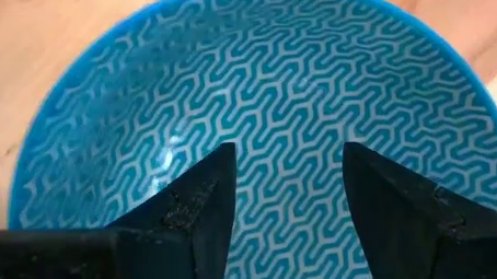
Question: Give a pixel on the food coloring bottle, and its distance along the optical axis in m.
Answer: food coloring bottle not found

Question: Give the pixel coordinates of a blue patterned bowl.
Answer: (266, 105)

